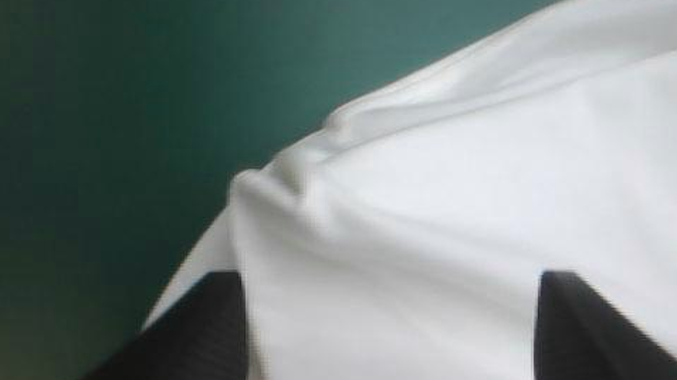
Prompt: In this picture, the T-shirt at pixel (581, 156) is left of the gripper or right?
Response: Right.

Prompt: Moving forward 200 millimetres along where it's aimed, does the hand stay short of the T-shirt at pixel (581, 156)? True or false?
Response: False.

